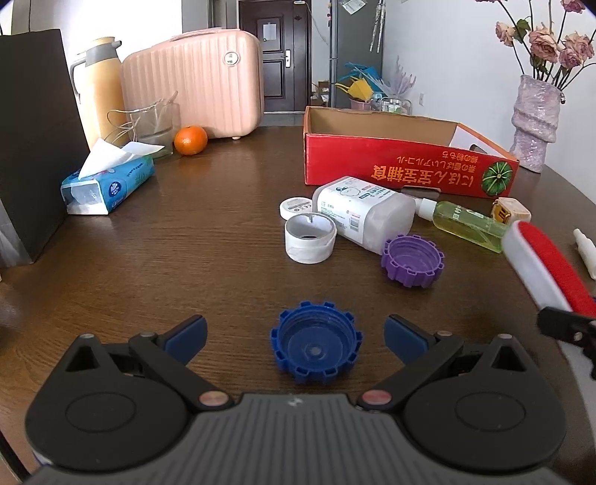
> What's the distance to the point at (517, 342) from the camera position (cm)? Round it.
Looks like 7 cm.
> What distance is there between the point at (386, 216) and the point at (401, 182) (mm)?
Roughly 145 mm.
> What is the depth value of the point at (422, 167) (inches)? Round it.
The camera is 13 in from the point at (422, 167).
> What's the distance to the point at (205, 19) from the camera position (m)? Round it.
About 2.31 m.
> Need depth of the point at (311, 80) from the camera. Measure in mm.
It's about 4047 mm away.
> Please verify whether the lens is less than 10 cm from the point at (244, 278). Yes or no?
No.
